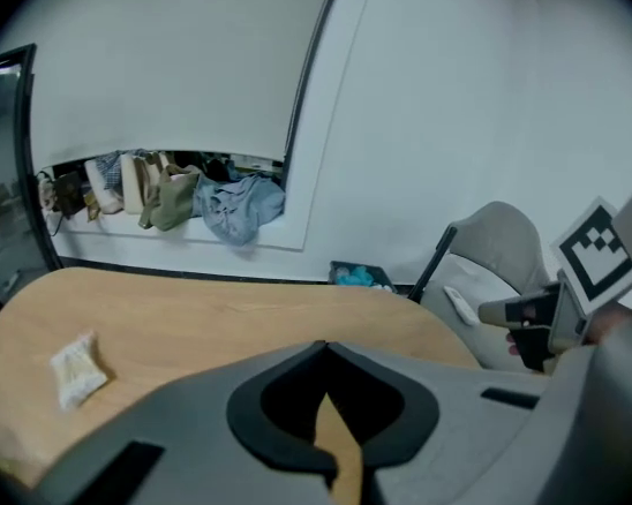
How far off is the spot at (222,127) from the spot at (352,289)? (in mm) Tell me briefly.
Just about 816 mm.

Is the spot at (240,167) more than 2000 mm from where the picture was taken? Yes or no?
No.

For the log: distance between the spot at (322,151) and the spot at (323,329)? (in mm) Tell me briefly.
approx 576 mm

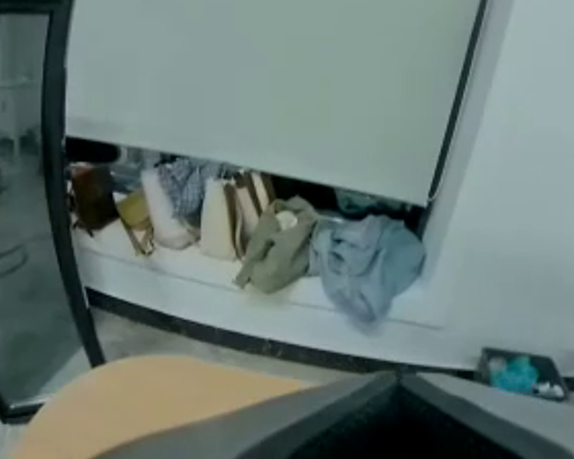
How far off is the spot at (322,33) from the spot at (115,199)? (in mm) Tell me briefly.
Just about 900 mm.

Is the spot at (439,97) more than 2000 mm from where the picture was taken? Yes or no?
No.

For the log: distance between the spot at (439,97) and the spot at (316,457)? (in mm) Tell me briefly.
approx 979 mm

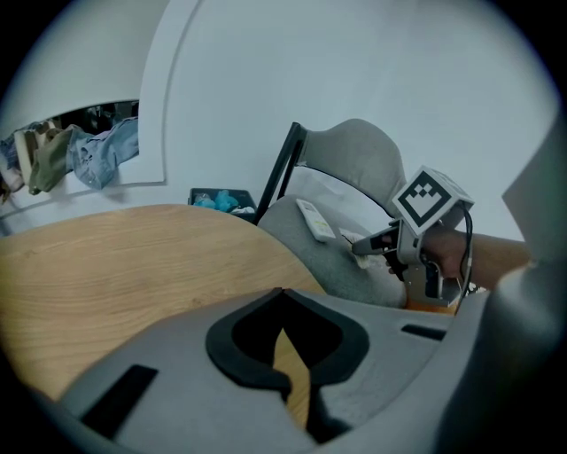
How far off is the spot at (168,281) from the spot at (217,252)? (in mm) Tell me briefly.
Just about 69 mm.

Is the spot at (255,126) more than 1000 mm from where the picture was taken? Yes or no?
No.

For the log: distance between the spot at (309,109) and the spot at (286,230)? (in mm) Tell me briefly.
approx 703 mm

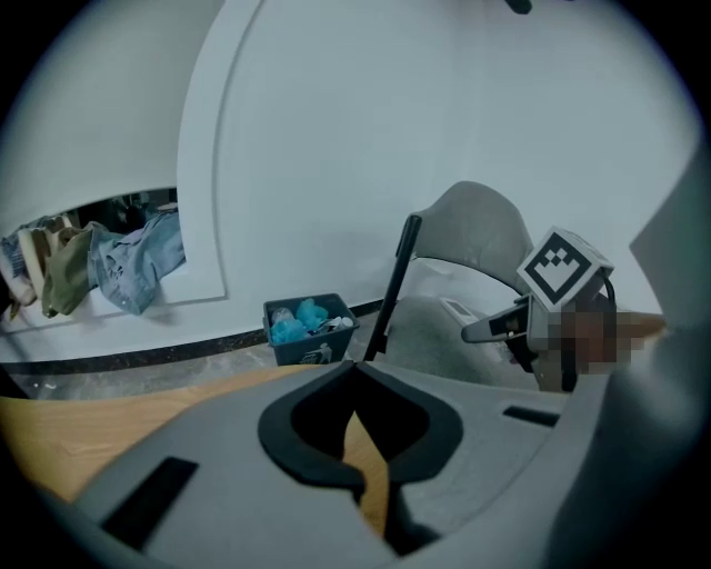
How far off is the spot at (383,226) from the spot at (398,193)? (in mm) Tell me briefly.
Just about 159 mm.

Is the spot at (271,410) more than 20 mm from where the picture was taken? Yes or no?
Yes.

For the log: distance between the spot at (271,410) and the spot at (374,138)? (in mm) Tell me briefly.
approx 726 mm

